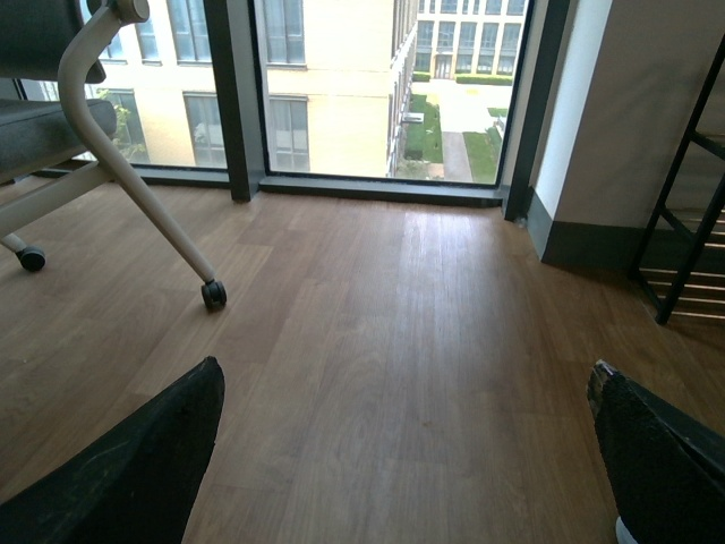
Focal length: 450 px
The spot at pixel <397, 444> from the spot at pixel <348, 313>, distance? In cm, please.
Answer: around 32.0 centimeters
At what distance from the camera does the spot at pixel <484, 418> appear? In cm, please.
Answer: around 69.1 centimeters
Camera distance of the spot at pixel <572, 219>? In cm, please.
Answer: around 107.8 centimeters
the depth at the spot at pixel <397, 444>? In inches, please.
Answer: around 25.6 inches
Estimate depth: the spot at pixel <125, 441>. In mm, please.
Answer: around 71 millimeters
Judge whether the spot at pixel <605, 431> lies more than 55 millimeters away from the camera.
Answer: yes
